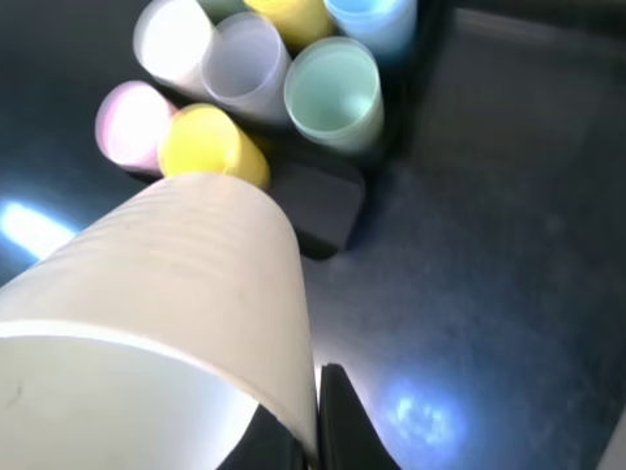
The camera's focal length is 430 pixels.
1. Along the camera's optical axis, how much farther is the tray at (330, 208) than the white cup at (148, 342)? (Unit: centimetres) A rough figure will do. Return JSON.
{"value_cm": 35}
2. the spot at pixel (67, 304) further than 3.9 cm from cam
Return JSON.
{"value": true}
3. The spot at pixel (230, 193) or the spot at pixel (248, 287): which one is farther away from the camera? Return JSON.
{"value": "spot at pixel (230, 193)"}
